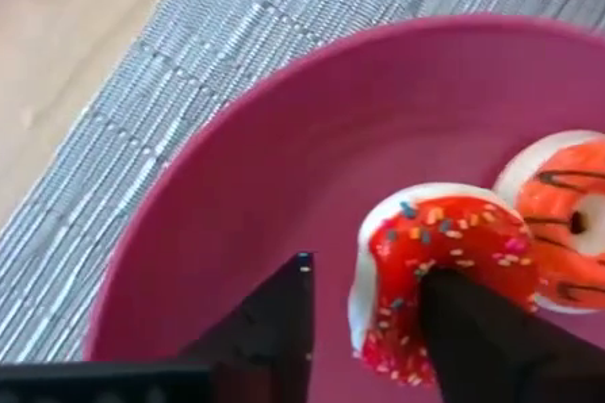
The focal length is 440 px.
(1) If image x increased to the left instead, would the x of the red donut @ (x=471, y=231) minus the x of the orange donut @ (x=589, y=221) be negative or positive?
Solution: positive
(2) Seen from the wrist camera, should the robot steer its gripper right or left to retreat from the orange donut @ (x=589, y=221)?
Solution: left
